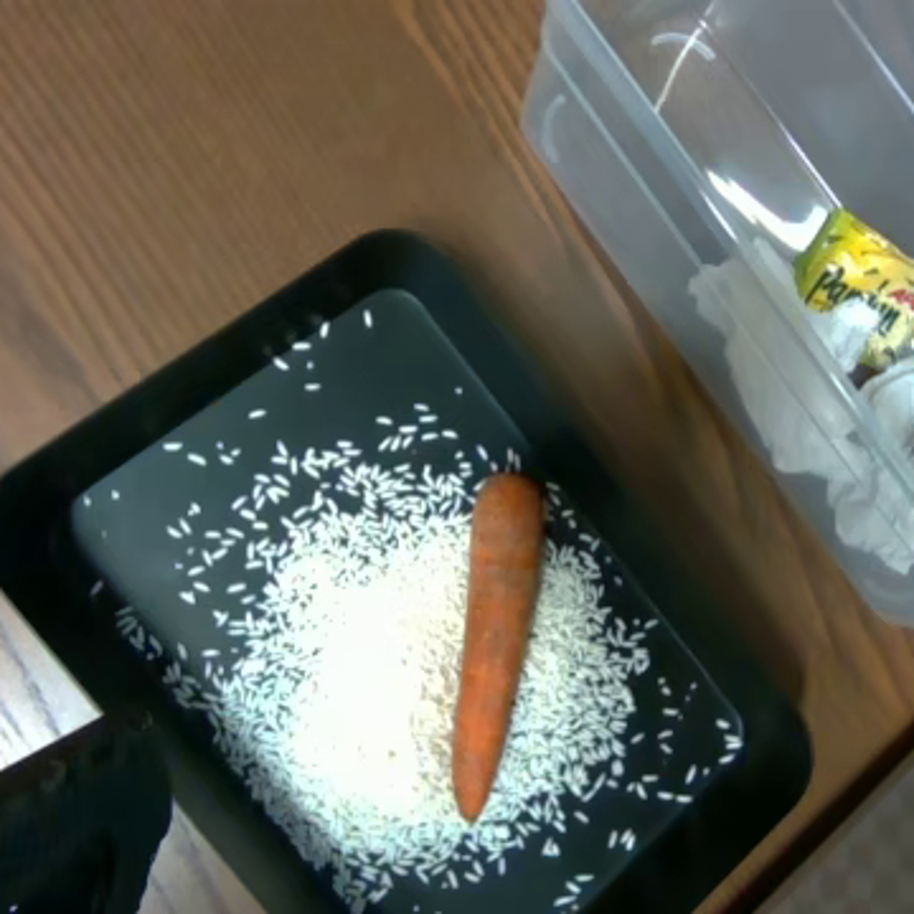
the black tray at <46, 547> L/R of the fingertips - Left.
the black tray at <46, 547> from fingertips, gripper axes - 18.0 centimetres left; 8.5 centimetres down; 17.8 centimetres forward.
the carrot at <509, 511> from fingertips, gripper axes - 1.5 centimetres left; 8.3 centimetres down; 20.1 centimetres forward.
